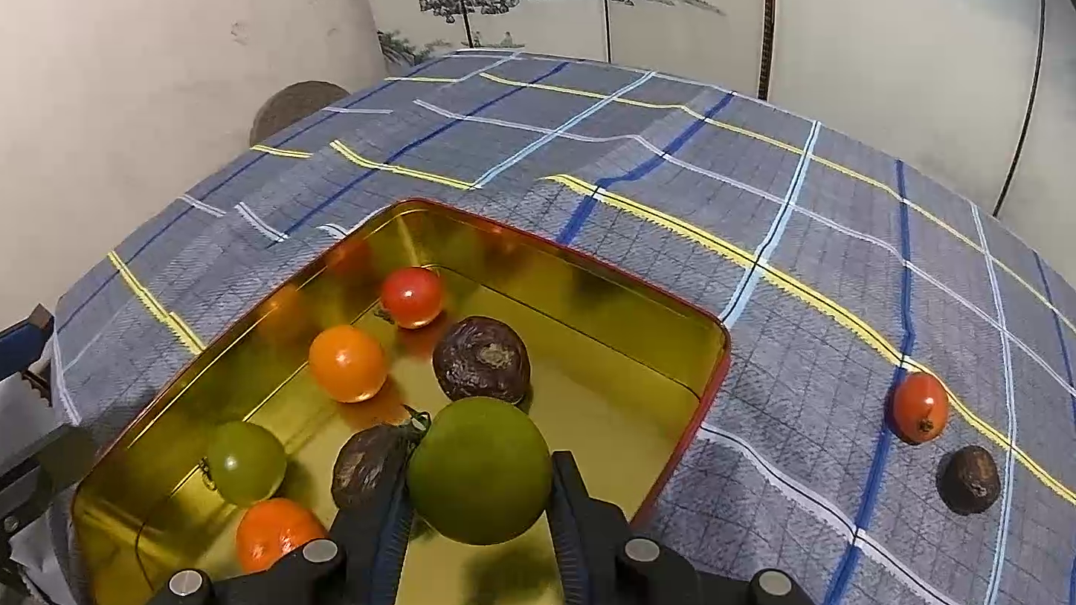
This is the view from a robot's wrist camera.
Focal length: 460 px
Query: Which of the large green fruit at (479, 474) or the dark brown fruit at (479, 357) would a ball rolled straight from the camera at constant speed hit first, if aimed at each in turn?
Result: the large green fruit
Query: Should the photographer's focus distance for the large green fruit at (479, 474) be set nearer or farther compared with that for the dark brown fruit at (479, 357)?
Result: nearer
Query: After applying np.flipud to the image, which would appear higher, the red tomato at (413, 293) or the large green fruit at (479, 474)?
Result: the large green fruit
